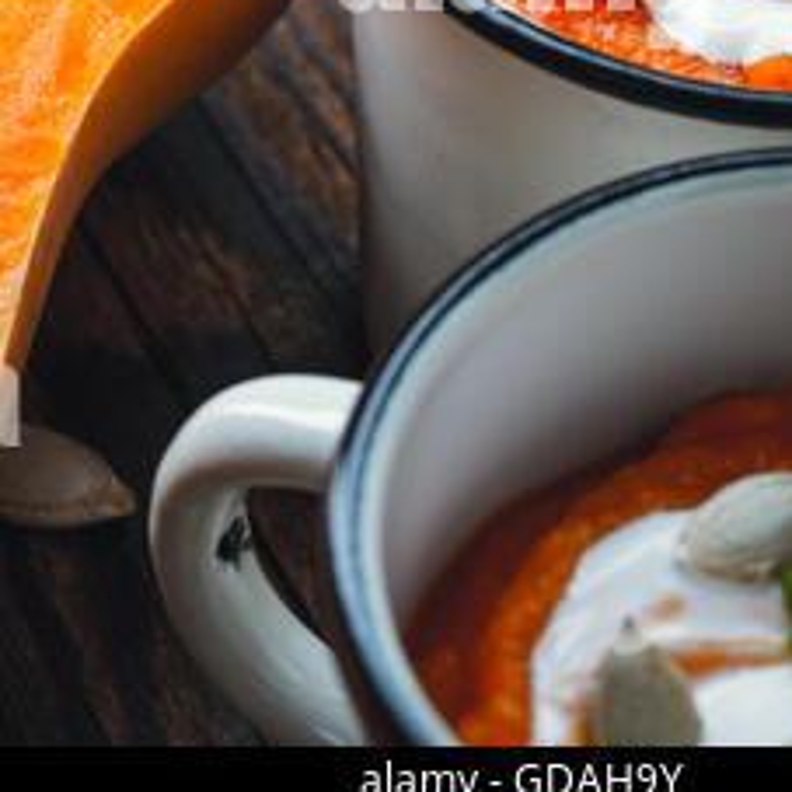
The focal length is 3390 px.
Operator: how far between the dollop of sour cream seen at x=734, y=640 and the mug handle seen at x=228, y=556
Robot: 2.3 inches
Operator: At what distance from the camera does the mug handle seen at x=228, y=556 appear?
Robot: 14.7 inches
Operator: How far away from the viewer does the dollop of sour cream seen at x=734, y=640 sit?
Robot: 14.0 inches
